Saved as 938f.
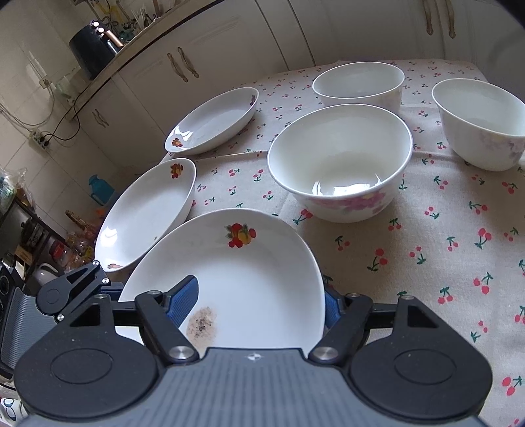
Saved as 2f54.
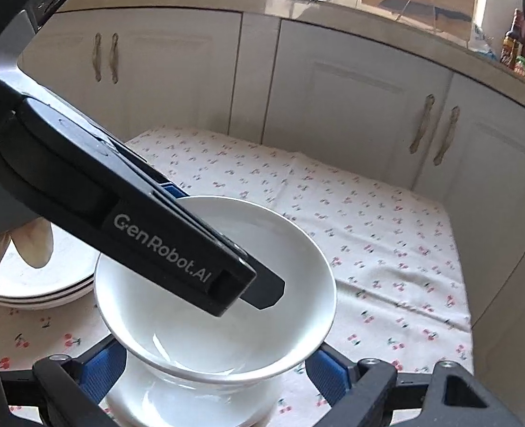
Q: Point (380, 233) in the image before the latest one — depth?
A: about 16.6 cm
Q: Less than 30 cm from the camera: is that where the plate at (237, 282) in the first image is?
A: yes
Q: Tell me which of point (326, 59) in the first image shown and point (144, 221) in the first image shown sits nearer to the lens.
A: point (144, 221) in the first image shown
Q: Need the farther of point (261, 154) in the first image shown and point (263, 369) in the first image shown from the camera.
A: point (261, 154) in the first image shown
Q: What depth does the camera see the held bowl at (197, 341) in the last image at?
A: about 16.0 cm
